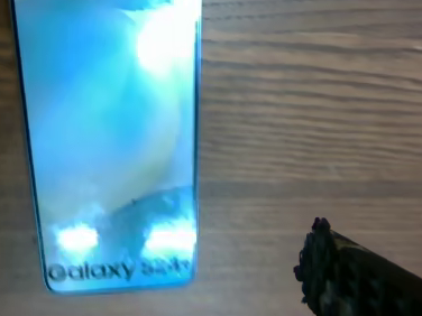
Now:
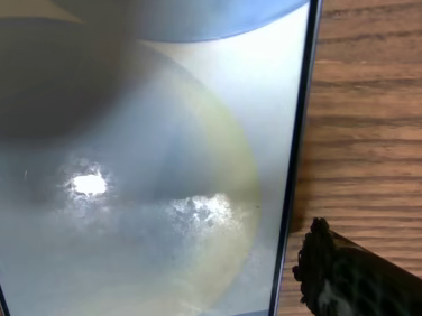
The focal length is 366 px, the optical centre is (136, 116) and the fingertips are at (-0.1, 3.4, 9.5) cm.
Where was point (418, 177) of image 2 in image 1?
[275, 104]
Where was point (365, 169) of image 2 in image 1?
[244, 96]
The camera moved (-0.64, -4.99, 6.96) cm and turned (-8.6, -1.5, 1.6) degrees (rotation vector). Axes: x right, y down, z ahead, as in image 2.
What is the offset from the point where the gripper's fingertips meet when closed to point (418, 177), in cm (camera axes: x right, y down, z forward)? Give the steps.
Match in image 1: (275, 104)
Lens distortion: small
Without the rotation = (275, 104) rotated by (8.6, 1.5, -1.6) degrees = (287, 44)
Parallax in y = 44 - 177 = -133 px
Pixels from centre = 44 - 116 = -72 px
Depth = (focal length * move down - pixels from centre * move ahead) / parallax = (366 * (-4.99) - (-72) * 6.96) / (-133) = (-1826.34 - (-501.12)) / (-133) = -1325.22 / (-133) = 10.0 cm
Right of the camera = (x - centre x) * depth / focal length = (418 - 136) * 10.0 / 366 = 7.7 cm
Down from the camera = (y - centre y) * depth / focal length = (177 - 116) * 10.0 / 366 = 1.7 cm
From the fingertips = (right, down, depth) - fingertips = (7.7, 1.7, 10.0) - (-0.1, 3.4, 9.5) = (7.8, -1.7, 0.5) cm
If I closed now, would that point be between the fingertips? no
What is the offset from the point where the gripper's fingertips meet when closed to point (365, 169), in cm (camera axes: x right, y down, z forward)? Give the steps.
Match in image 1: (244, 96)
Lens distortion: small
Without the rotation = (244, 96) rotated by (8.6, 1.5, -1.6) degrees = (255, 36)
Parallax in y = 36 - 169 = -133 px
Pixels from centre = 36 - 116 = -80 px
Depth = (focal length * move down - pixels from centre * move ahead) / parallax = (366 * (-4.99) - (-80) * 6.96) / (-133) = (-1826.34 - (-556.8)) / (-133) = -1269.54 / (-133) = 9.5 cm
Right of the camera = (x - centre x) * depth / focal length = (365 - 136) * 9.5 / 366 = 5.9 cm
Down from the camera = (y - centre y) * depth / focal length = (169 - 116) * 9.5 / 366 = 1.4 cm
From the fingertips = (right, down, depth) - fingertips = (5.9, 1.4, 9.5) - (-0.1, 3.4, 9.5) = (6.0, -2.0, 0.0) cm
If I closed now, would that point be between the fingertips? no
